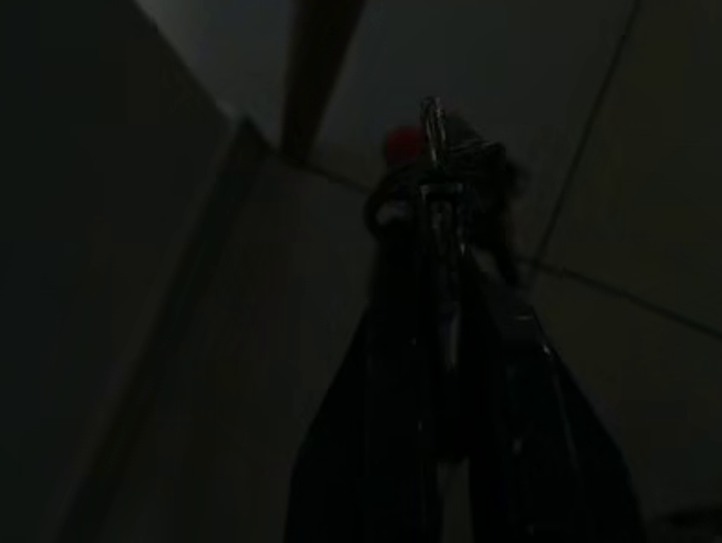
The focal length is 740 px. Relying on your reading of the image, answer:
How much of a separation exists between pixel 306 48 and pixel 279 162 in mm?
224

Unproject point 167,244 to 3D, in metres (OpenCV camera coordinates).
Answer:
(-0.146, -0.020, 0.559)

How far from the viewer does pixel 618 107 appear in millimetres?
656

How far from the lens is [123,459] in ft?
2.105

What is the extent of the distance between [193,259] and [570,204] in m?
0.332

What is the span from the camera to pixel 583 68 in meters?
0.659

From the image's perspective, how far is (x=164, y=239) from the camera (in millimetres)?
552

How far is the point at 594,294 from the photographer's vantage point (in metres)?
0.644

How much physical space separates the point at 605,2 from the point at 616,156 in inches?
5.87

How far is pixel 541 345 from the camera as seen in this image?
3.29 inches

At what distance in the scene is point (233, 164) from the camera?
23.51 inches

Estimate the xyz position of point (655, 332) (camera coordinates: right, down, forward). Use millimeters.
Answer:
(259, 54, 639)

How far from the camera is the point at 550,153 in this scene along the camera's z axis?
25.76 inches

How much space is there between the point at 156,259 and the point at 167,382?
0.140 m
